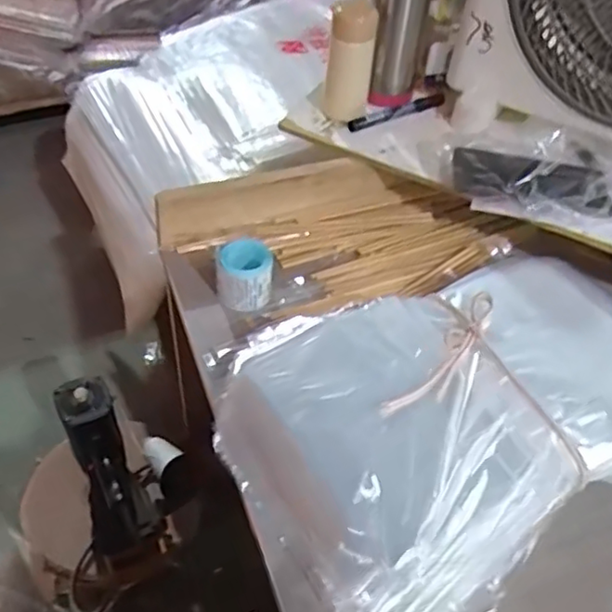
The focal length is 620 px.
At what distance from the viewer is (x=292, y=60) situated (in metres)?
1.086

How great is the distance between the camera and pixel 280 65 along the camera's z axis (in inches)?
42.68

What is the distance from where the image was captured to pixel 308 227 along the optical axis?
0.705 metres

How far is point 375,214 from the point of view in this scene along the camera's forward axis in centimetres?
72.4

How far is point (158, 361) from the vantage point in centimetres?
115.8

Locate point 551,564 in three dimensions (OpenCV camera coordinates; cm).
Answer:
(18.6, 19.7, 47.7)

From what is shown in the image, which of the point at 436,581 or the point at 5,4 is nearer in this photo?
the point at 436,581

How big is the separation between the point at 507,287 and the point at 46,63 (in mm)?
1255

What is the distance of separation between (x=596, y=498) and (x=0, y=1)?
1.435m

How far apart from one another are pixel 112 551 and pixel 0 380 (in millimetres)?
459

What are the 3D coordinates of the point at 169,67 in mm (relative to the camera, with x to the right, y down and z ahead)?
(-229, -398, 1049)

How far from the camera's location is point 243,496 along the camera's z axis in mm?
511

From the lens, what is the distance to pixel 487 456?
1.540 feet

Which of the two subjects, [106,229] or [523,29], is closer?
[523,29]

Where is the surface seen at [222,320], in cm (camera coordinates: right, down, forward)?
(-8.6, 1.6, 63.6)

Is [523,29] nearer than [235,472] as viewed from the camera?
No

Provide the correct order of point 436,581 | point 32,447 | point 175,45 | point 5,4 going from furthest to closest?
point 5,4, point 175,45, point 32,447, point 436,581

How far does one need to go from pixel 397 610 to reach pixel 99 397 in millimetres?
515

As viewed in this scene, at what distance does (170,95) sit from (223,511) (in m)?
0.674

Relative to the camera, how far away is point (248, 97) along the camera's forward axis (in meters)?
1.007

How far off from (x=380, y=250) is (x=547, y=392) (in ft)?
0.817

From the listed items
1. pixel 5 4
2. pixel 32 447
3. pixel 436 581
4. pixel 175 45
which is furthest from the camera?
pixel 5 4

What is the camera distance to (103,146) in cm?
103.3
